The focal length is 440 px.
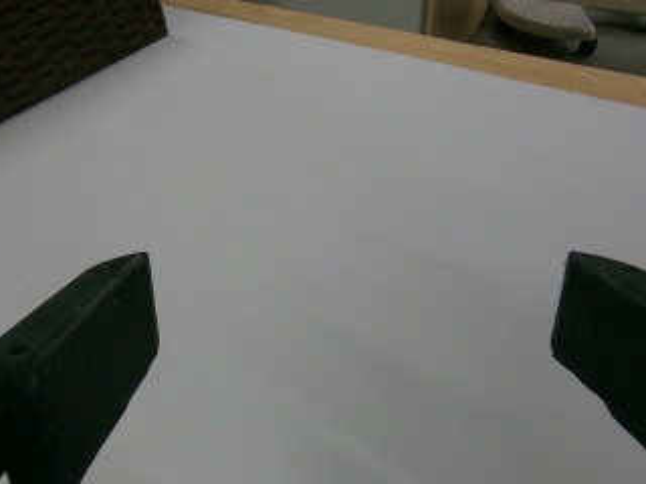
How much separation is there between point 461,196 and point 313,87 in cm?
18.2

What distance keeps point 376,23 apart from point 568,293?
1587 mm

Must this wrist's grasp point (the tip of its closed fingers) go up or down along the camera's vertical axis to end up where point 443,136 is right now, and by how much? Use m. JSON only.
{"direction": "up", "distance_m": 0.086}

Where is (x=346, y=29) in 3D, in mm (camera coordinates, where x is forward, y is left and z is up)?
(521, -27, 253)

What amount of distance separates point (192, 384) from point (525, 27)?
6.062ft

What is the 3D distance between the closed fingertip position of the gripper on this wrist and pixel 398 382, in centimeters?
11.1

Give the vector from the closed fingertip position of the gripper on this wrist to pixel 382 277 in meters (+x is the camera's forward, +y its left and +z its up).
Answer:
(0.132, -0.026, -0.013)

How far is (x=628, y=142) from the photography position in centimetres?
31.2

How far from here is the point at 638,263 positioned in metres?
0.239

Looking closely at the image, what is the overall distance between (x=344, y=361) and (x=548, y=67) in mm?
379

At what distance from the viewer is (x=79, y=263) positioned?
26.6 centimetres

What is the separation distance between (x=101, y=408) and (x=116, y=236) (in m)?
0.232

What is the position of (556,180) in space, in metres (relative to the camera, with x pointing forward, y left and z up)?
(0.289, -0.152, 0.040)

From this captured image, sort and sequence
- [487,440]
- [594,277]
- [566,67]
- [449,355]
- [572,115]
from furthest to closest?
[566,67], [572,115], [449,355], [487,440], [594,277]

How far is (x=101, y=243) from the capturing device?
0.278 m

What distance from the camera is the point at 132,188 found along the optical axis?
31.3 cm

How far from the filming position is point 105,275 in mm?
78

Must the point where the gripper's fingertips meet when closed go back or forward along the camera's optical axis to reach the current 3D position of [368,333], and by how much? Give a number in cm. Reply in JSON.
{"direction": "forward", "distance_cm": 10.8}

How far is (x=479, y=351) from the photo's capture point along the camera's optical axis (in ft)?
0.689

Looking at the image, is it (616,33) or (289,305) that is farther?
(616,33)

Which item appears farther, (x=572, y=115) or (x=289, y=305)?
(x=572, y=115)

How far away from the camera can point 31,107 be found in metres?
0.404

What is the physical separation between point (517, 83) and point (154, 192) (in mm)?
310

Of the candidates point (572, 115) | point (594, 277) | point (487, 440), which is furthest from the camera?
point (572, 115)

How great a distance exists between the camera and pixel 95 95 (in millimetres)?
412

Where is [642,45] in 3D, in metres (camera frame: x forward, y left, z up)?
(1.615, -1.168, 0.720)

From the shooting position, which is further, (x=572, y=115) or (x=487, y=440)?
(x=572, y=115)
